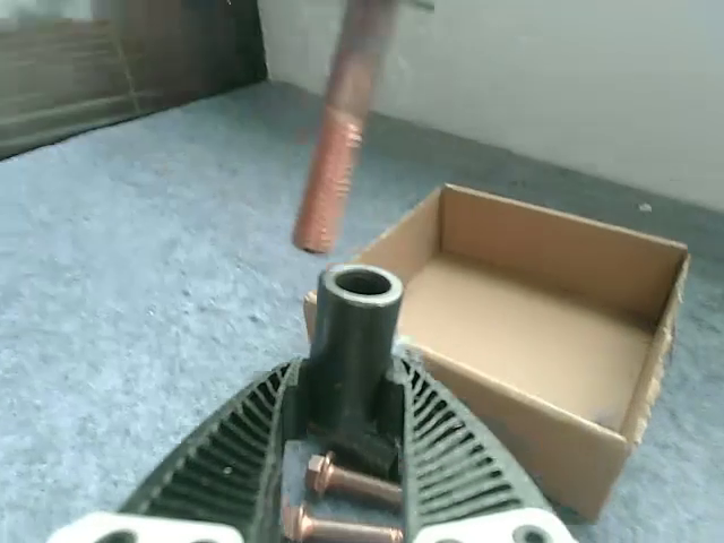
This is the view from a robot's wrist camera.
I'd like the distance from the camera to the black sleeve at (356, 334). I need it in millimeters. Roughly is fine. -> 106
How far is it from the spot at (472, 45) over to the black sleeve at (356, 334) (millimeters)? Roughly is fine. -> 460
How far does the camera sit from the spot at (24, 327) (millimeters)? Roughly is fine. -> 323
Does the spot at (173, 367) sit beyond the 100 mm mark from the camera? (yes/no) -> yes
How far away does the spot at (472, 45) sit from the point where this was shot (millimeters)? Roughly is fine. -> 491
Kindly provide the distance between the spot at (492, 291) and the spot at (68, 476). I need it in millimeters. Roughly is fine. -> 253
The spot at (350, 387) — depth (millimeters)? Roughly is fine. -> 111
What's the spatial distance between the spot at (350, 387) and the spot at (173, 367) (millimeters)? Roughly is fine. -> 213
